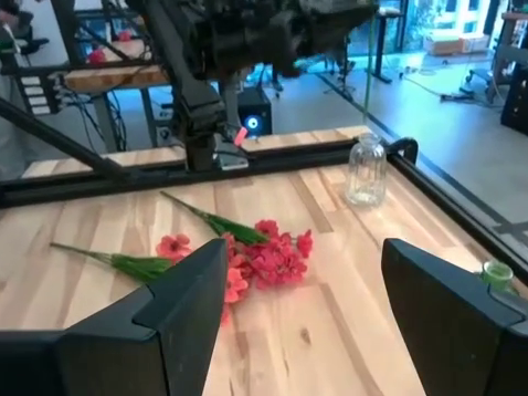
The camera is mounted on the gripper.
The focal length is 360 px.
Prompt: In the direction the gripper is pointing, how far off is the red flower located at x=172, y=248?
Response: 254 mm

Prompt: Q: lateral offset of the red flower located at x=172, y=248 from the end effector's fingertips.
Response: Left by 129 mm

